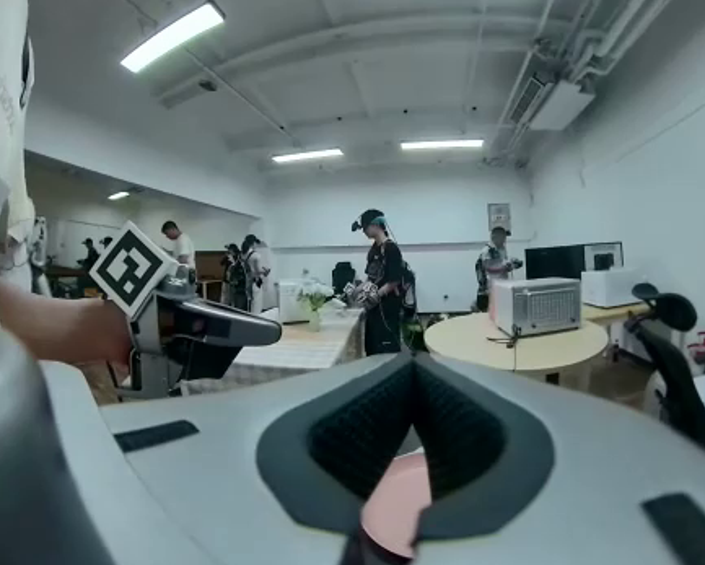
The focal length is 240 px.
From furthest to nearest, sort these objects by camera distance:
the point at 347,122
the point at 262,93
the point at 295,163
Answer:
the point at 295,163 → the point at 347,122 → the point at 262,93

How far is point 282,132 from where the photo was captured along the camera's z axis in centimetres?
353.7

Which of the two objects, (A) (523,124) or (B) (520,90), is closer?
(B) (520,90)

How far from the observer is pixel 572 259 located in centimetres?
155.5

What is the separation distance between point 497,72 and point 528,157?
223.6cm

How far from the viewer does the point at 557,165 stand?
255.1 cm

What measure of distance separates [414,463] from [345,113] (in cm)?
407.4

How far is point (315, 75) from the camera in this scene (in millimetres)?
2480

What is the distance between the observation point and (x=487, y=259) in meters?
2.802

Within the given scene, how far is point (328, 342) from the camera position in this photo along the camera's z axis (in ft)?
4.253

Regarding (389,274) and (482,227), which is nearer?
(389,274)

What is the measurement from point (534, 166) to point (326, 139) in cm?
391.2

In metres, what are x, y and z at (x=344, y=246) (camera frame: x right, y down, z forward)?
(-0.177, -0.719, 5.034)

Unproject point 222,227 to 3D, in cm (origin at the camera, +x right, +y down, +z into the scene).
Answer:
(-281.7, -108.2, 511.0)

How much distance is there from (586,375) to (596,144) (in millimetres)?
2555

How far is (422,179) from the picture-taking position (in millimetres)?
4318

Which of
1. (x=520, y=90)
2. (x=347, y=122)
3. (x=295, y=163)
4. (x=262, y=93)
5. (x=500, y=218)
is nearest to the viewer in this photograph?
(x=520, y=90)

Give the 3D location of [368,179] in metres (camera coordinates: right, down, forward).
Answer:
(0.272, -2.035, 4.650)

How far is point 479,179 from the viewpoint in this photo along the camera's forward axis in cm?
397.5

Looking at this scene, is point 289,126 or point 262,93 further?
point 289,126

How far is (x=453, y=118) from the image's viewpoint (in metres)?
3.014

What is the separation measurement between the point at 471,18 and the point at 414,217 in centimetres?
341.3

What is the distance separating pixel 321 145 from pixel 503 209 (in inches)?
147.06
